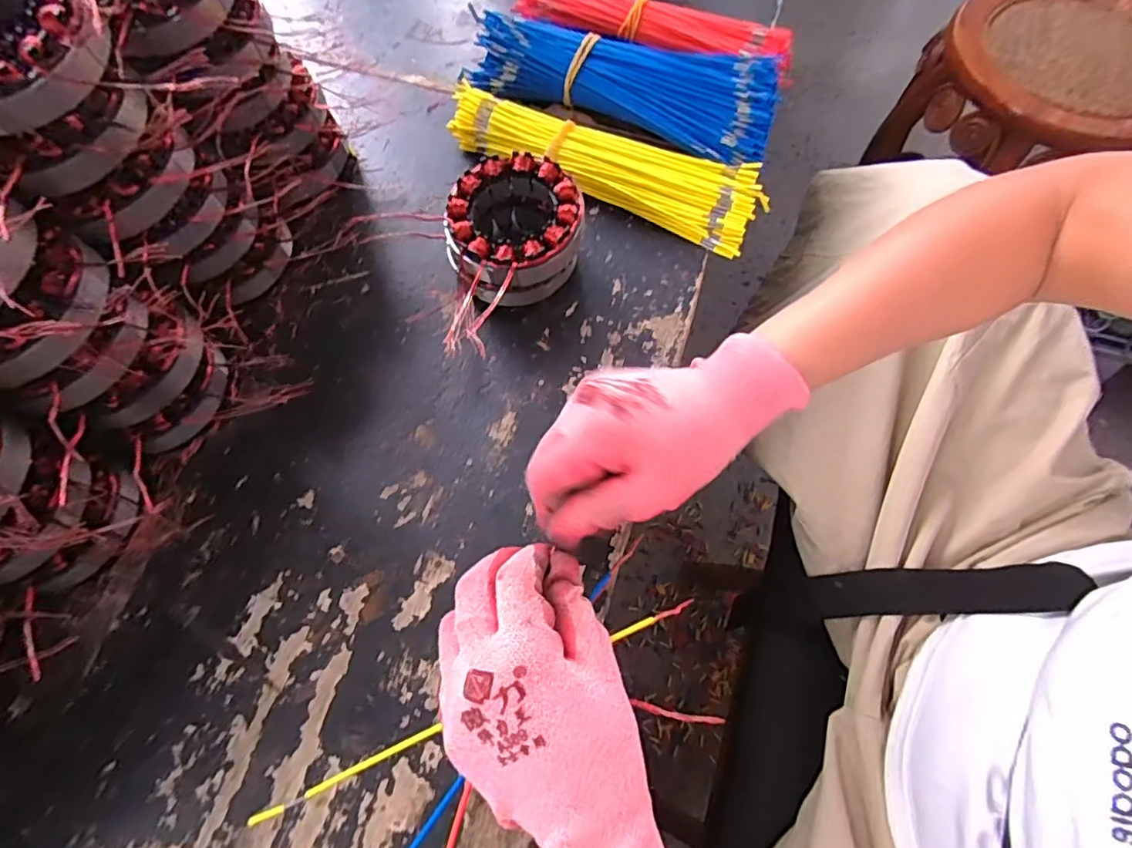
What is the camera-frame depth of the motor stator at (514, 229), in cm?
39.2
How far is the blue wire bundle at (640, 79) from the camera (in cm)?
46.7
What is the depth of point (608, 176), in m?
0.429
